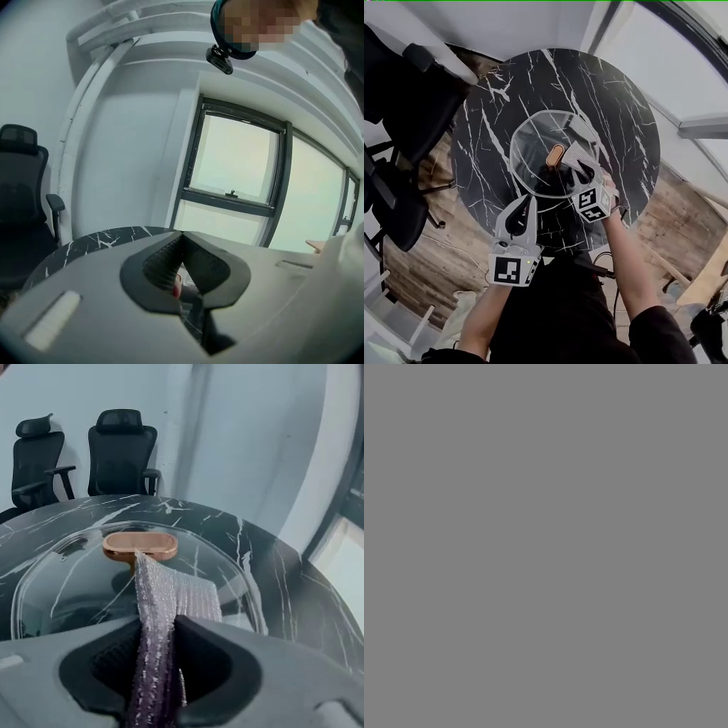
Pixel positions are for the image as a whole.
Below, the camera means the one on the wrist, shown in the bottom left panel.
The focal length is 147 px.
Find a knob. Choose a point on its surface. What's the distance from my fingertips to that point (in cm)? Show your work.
Where the fingertips would meet: pixel (155, 610), depth ≈ 10.7 cm
Knob: pixel (140, 546), depth ≈ 13.6 cm
Forward = object depth − fingertip depth = 13.6 − 10.7 = 2.9 cm
Right of the fingertips ≈ -1.6 cm
Down from the fingertips ≈ -4.8 cm
Total distance = √(forward² + right² + down²) = √(2.9² + (-1.6)² + (-4.8)²) = 5.8 cm
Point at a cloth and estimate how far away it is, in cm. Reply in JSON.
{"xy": [167, 605], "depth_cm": 10.4}
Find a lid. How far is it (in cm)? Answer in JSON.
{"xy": [65, 583], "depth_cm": 16.5}
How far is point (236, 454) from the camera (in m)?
0.512
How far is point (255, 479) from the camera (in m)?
0.435
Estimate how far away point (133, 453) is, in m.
0.978
